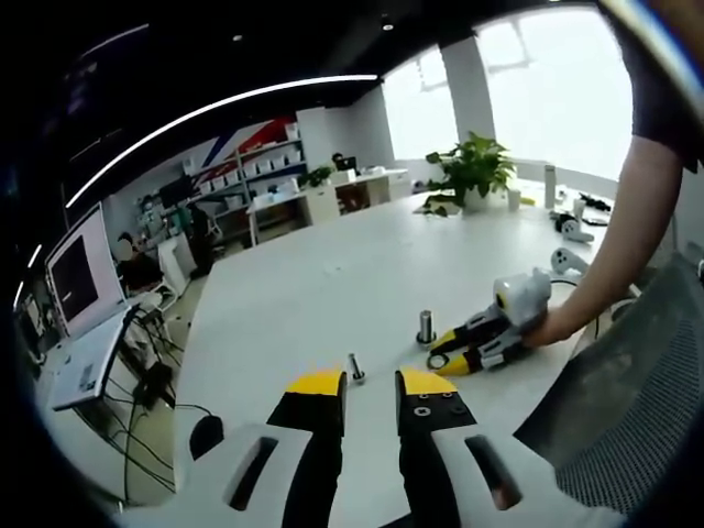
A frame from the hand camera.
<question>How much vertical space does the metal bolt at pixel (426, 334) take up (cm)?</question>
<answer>6.6 cm.</answer>
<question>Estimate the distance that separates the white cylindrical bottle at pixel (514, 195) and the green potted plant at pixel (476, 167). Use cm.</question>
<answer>26.0 cm.</answer>
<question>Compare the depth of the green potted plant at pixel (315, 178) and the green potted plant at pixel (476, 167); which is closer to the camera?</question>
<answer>The green potted plant at pixel (476, 167).</answer>
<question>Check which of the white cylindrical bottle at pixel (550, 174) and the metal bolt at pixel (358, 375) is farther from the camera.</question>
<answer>The white cylindrical bottle.</answer>
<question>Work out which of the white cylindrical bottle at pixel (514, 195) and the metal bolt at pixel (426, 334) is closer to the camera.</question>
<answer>The metal bolt.</answer>
